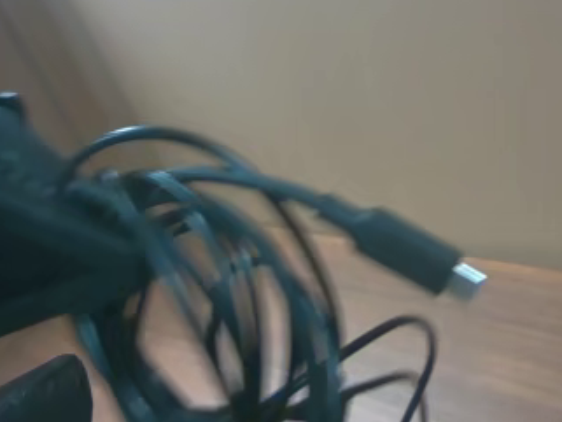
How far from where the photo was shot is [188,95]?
0.947 m

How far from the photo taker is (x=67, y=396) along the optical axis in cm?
9.5

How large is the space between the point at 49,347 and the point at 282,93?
0.546 metres

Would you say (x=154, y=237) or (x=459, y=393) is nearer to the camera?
(x=154, y=237)

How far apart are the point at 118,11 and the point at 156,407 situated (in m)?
0.881

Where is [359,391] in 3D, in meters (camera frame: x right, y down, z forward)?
(0.083, 0.185, 0.589)

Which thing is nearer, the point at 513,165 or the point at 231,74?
the point at 513,165

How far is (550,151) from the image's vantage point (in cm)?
55.0

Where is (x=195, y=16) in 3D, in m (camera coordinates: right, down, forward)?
(-0.118, -0.276, 0.814)

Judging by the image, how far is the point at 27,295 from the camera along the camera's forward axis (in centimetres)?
17.0

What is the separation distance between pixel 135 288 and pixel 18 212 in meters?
0.036

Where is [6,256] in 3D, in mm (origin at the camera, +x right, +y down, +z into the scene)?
(-73, 12, 166)

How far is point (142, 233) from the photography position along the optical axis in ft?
0.525

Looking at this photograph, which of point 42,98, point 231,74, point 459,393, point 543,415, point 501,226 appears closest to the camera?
point 543,415

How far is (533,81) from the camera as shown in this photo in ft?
1.701

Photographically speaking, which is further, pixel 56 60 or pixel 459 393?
pixel 56 60

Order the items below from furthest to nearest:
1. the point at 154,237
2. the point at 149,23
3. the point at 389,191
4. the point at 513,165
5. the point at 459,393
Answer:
the point at 149,23 > the point at 389,191 > the point at 513,165 > the point at 459,393 > the point at 154,237

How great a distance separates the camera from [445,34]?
0.555m

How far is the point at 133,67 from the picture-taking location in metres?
1.009

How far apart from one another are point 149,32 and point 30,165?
794 mm

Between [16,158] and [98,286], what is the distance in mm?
48

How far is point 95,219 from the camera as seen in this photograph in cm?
16.7

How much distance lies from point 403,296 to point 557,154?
258 millimetres
